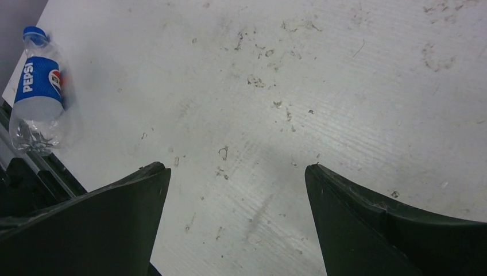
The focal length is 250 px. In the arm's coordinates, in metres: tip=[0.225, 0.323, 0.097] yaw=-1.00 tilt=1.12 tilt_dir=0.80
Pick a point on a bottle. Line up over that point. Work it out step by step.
Bottle: at (36, 127)
Going straight down, the gripper lands at: (278, 175)
Gap right in the image ≈ -0.338 m
Gap up in the image ≈ 0.070 m
Image right, in the arm's axes = (cos(yaw), sin(yaw)) = (cos(-1.00), sin(-1.00)) = (0.540, -0.841)
Image up, in the arm's axes = (-sin(yaw), cos(yaw)) = (0.841, 0.540)
Move = gap right × image right + gap up × image up = -0.338 × (0.540, -0.841) + 0.070 × (0.841, 0.540) = (-0.124, 0.322) m
Target = tip + move = (0.225, 0.323) + (-0.124, 0.322) = (0.101, 0.645) m
Distance to move = √((-0.124)² + 0.322²) = 0.345 m
Lined up to begin with (within 0.02 m)? 0.345 ≥ 0.02, so no
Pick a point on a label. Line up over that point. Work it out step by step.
Label: at (39, 81)
Going straight down, the gripper lands at: (278, 175)
Gap right in the image ≈ -0.331 m
Gap up in the image ≈ 0.134 m
Image right, in the arm's axes = (cos(yaw), sin(yaw)) = (cos(-1.00), sin(-1.00)) = (0.540, -0.841)
Image up, in the arm's axes = (-sin(yaw), cos(yaw)) = (0.841, 0.540)
Move = gap right × image right + gap up × image up = -0.331 × (0.540, -0.841) + 0.134 × (0.841, 0.540) = (-0.066, 0.351) m
Target = tip + move = (0.225, 0.323) + (-0.066, 0.351) = (0.159, 0.674) m
Distance to move = √((-0.066)² + 0.351²) = 0.357 m
Lined up to begin with (within 0.02 m)? 0.357 ≥ 0.02, so no
